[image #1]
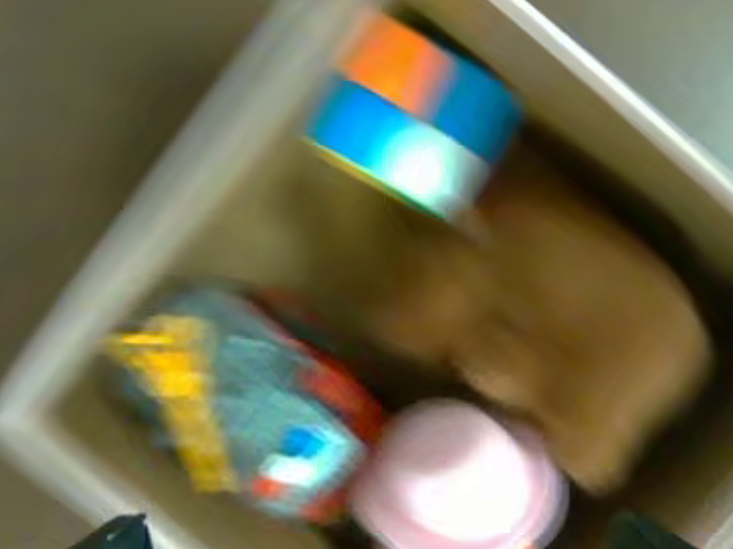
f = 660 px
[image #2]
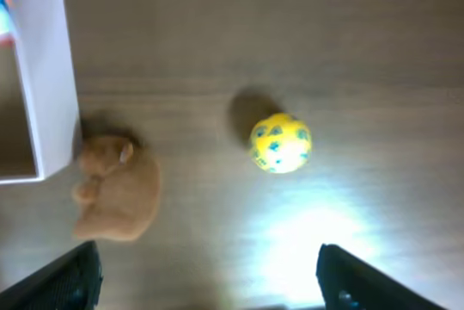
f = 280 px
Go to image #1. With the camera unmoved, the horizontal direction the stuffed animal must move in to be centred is left.
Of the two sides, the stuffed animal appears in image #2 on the left.
